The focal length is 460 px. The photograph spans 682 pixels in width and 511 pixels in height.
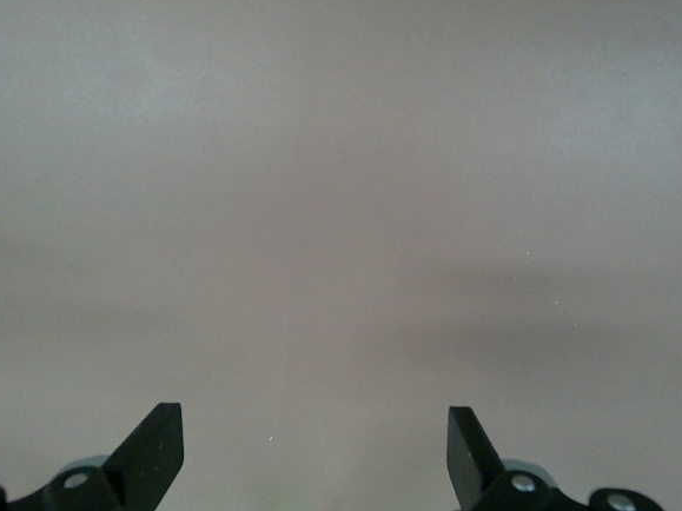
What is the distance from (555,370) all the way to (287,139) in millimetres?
469

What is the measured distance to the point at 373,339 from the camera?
605 mm

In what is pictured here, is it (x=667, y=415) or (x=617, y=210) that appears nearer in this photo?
(x=617, y=210)

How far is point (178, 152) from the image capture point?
1.810 feet

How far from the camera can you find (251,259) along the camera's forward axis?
0.581 meters

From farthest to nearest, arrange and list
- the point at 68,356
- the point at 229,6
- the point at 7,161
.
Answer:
1. the point at 68,356
2. the point at 7,161
3. the point at 229,6

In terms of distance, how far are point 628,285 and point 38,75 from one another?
77.8 centimetres

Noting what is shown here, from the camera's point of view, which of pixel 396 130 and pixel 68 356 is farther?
pixel 68 356

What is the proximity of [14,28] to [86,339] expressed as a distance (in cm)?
38.2

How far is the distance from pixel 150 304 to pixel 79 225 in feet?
0.428

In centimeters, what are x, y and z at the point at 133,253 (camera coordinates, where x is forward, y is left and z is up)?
(57.9, 26.2, 0.2)

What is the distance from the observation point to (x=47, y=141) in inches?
21.60

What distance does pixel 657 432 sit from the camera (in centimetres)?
63.7

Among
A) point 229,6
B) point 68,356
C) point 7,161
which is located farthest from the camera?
point 68,356

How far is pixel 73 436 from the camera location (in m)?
0.634

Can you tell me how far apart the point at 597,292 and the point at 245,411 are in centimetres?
49.9

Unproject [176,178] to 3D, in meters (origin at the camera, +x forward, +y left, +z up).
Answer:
(0.558, 0.201, 0.094)

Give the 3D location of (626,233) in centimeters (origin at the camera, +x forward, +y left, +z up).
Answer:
(57.6, -36.7, 2.8)

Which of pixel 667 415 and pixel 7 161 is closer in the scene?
pixel 7 161

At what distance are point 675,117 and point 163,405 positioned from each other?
65.2 cm

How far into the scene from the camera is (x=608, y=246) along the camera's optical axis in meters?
0.580

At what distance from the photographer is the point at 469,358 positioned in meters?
0.612

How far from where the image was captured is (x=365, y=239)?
576mm
